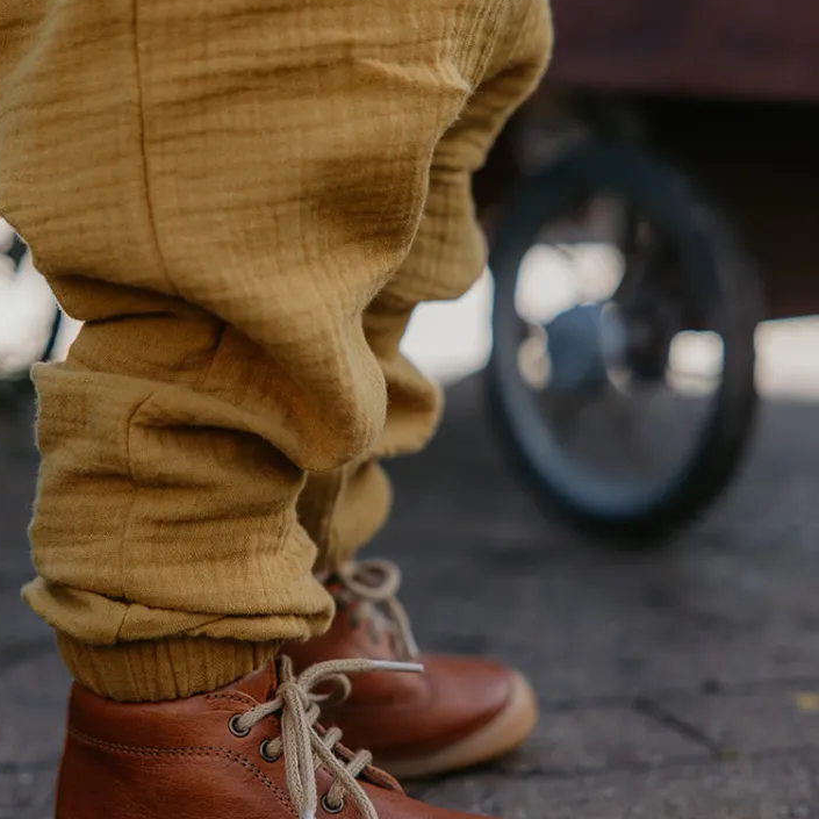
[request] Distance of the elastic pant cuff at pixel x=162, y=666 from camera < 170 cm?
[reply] yes
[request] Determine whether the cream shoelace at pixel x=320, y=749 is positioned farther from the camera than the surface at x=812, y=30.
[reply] no
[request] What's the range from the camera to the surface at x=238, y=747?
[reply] around 87.9 cm
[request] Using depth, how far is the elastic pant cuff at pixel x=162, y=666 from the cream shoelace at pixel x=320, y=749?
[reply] around 5.7 cm
